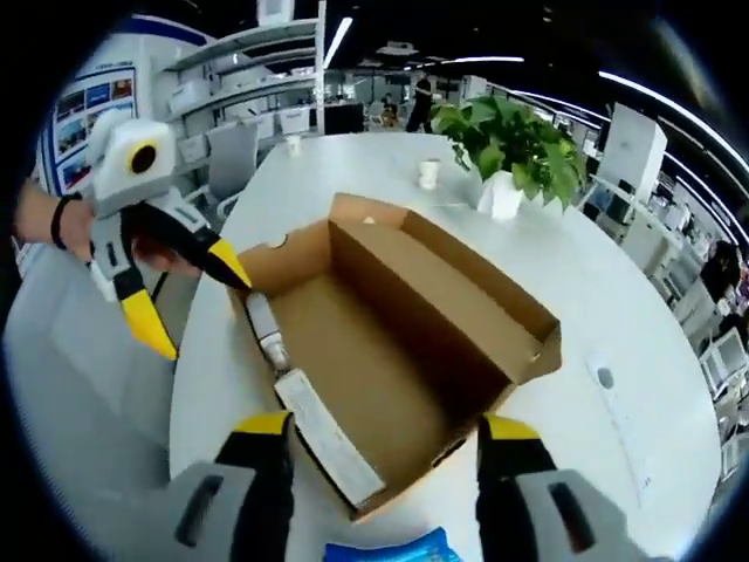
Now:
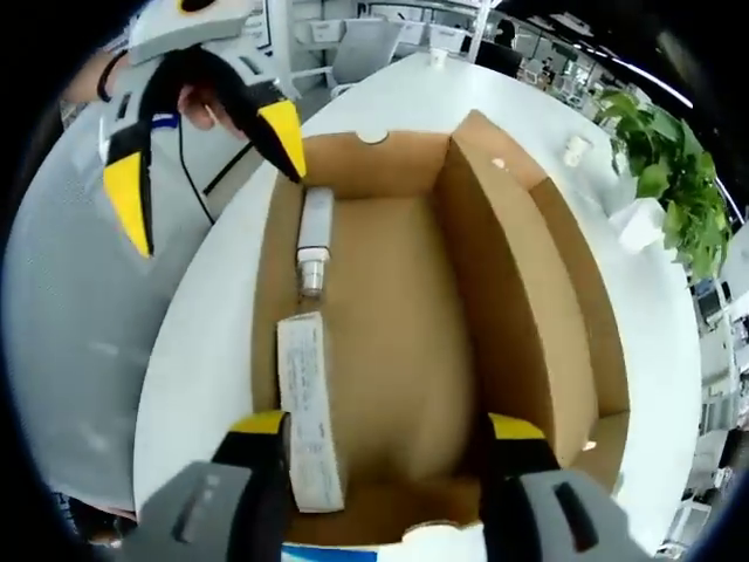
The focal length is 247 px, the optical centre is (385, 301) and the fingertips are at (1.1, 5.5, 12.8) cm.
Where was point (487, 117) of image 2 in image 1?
[348, 193]
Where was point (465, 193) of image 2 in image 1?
[355, 255]
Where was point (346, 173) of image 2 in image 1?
[272, 275]
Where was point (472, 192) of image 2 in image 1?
[359, 253]
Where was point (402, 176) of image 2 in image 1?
[308, 262]
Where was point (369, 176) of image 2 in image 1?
[287, 270]
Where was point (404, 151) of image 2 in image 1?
[302, 244]
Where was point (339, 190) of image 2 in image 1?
[270, 290]
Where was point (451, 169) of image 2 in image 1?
[338, 242]
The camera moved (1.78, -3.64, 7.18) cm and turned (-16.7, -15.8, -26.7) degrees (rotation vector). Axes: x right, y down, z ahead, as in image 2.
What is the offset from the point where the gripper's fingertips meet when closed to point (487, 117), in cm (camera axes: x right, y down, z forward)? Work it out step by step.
In image 1: (348, 193)
Lens distortion: too large to triangulate
Estimated depth: about 17.5 cm
Right of the camera: about 9.9 cm
Down from the camera: about -17.9 cm
From the fingertips = (right, down, depth) - fingertips = (9.9, -17.9, 17.5) - (1.1, 5.5, 12.8) = (8.8, -23.4, 4.7) cm
Would closing now pinch that exact spot? no
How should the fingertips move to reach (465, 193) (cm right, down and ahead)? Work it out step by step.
In image 1: (355, 255)
Lens distortion: too large to triangulate
Estimated depth: about 19.0 cm
Right of the camera: about 6.9 cm
Down from the camera: about -9.3 cm
From the fingertips = (right, down, depth) - fingertips = (6.9, -9.3, 19.0) - (1.1, 5.5, 12.8) = (5.8, -14.8, 6.2) cm
Would closing now pinch that exact spot? no
